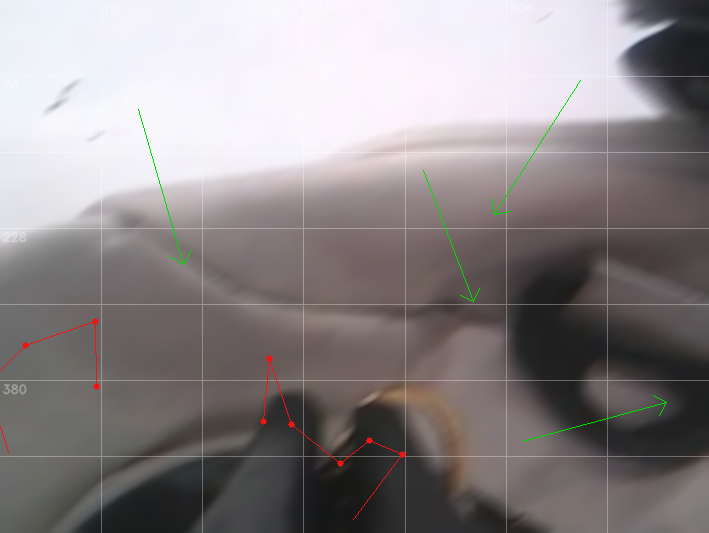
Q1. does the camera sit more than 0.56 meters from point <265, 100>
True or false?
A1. False

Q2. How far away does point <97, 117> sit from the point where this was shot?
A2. 0.305 meters

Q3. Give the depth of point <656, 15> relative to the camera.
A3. 0.143 meters

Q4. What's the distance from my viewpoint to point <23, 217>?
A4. 0.285 meters

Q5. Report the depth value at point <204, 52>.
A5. 0.329 meters

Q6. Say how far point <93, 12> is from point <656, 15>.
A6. 0.229 meters

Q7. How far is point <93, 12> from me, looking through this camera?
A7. 0.319 meters

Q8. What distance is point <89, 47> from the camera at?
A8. 0.313 meters

